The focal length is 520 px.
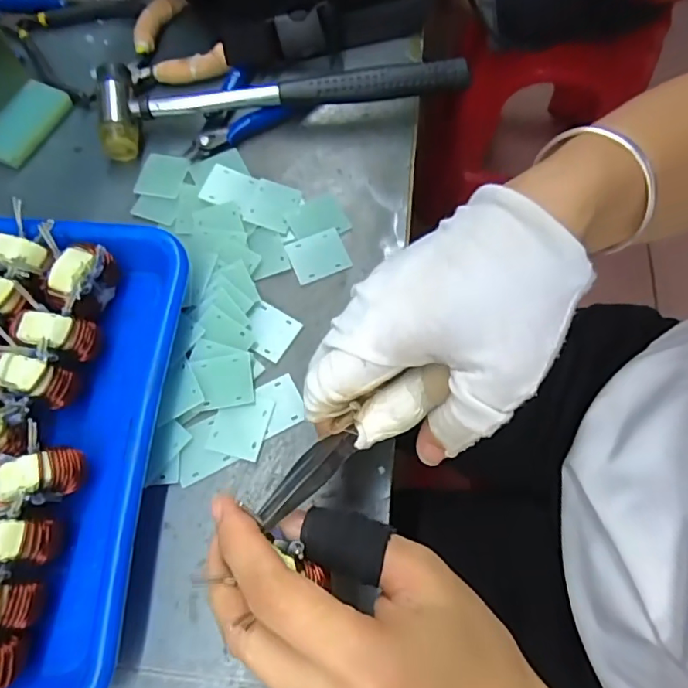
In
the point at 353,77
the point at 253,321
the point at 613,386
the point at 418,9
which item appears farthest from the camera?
the point at 418,9

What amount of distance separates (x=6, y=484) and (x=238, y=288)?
0.15m

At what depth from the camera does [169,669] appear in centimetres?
24.6

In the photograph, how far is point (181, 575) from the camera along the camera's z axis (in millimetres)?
261

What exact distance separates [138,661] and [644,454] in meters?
0.32

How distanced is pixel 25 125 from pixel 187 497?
289 mm

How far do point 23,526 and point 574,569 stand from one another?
336 millimetres

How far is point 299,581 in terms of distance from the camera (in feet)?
0.57

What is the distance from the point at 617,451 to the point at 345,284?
22.1 cm

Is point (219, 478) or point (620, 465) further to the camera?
point (620, 465)

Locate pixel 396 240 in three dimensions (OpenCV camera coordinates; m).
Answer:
(0.033, -0.066, 0.334)

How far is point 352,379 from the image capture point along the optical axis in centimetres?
20.7

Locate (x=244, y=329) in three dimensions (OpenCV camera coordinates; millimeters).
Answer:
(-58, -8, 305)

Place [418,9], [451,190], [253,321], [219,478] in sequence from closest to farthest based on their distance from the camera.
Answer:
[219,478] → [253,321] → [418,9] → [451,190]

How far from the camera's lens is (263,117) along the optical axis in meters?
0.36

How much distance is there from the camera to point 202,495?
0.28m

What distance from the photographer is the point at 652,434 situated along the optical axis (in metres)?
0.35

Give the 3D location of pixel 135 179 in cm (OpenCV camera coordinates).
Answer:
(-14.2, -11.2, 35.6)

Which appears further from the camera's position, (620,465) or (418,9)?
(418,9)

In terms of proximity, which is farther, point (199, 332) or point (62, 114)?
point (62, 114)

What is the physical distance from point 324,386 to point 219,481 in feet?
0.34

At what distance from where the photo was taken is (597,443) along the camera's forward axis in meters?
0.37

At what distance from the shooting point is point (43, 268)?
28.9 centimetres
